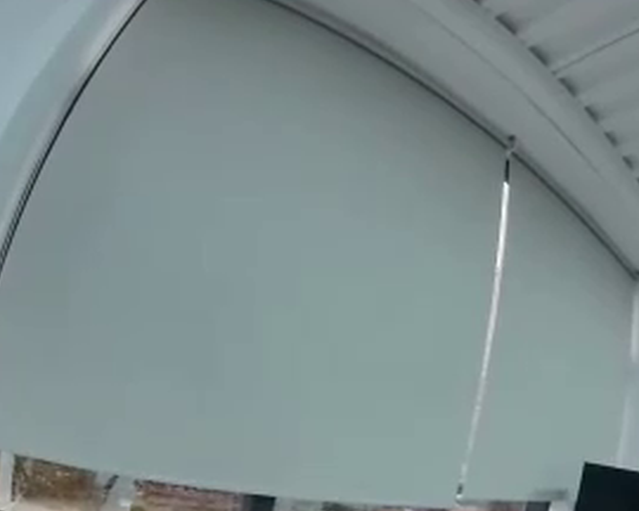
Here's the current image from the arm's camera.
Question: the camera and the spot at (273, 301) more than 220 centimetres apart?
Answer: No

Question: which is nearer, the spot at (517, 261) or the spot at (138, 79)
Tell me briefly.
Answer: The spot at (138, 79) sits closer.

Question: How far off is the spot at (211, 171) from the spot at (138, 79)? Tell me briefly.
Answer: That's roughly 41.6 centimetres.

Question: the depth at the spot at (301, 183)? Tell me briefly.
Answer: Looks like 126.7 centimetres.

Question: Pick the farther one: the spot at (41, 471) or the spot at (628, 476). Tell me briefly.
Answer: The spot at (628, 476) is further away.

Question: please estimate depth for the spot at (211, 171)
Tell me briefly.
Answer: I'd estimate 115.0 centimetres.

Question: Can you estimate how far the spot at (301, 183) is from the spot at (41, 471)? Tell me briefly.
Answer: About 134.0 centimetres, straight-line.

